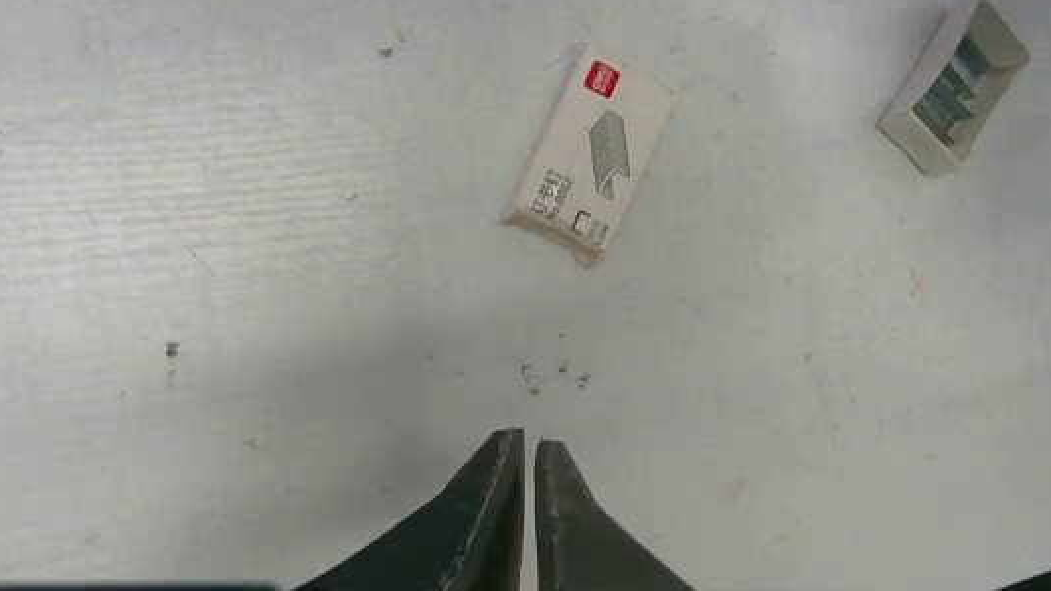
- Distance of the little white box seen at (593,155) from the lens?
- 21.4 cm
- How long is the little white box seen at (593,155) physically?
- 5.2 cm
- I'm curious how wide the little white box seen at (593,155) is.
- 2.9 cm
